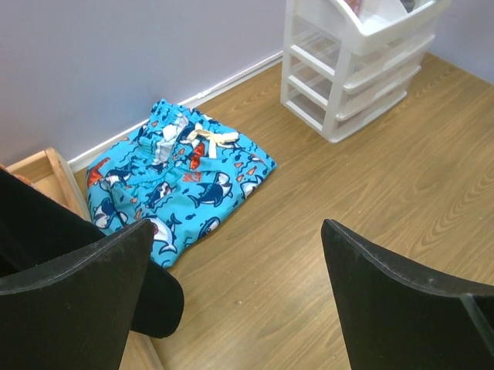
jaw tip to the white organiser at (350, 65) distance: 41.1cm.
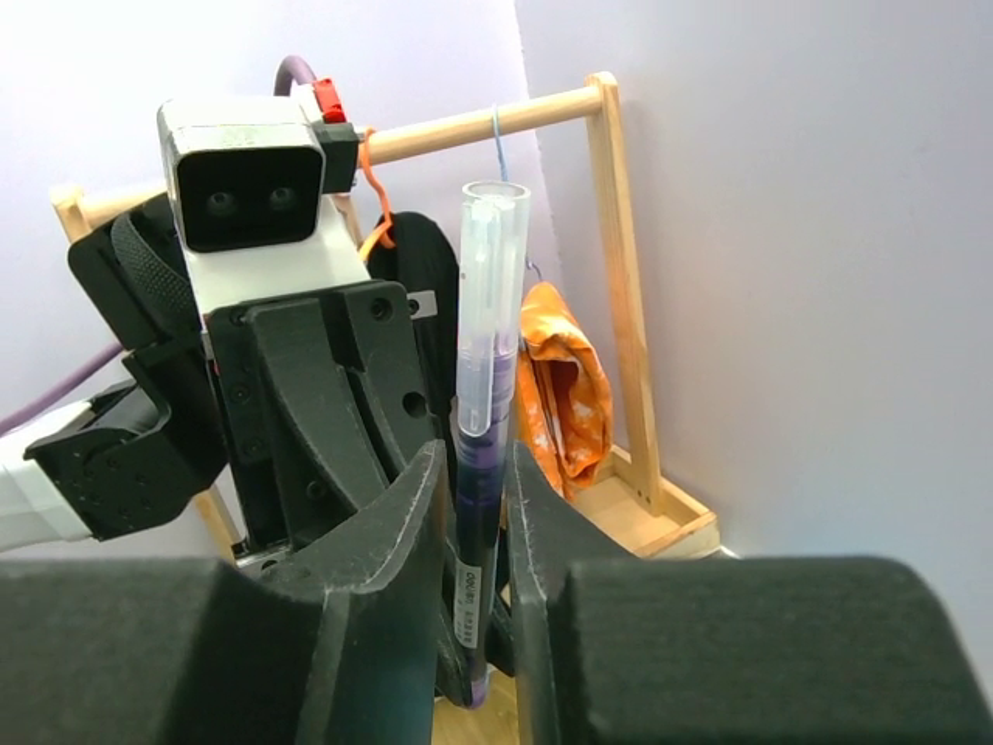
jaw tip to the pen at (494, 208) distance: 7.0cm.
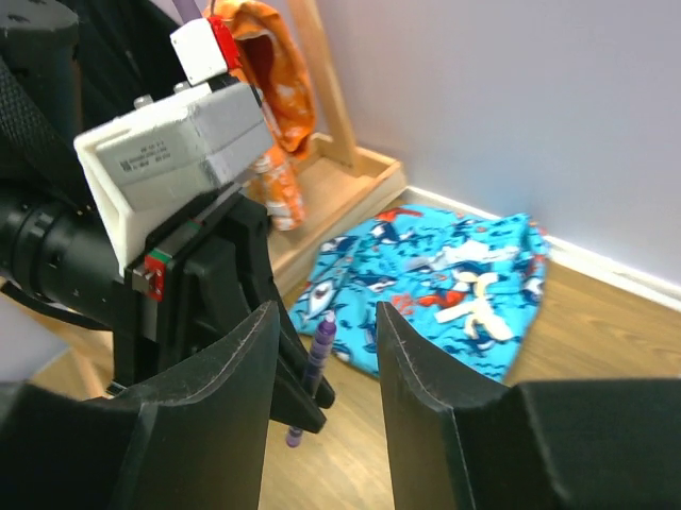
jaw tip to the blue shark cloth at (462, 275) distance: 40.2cm.
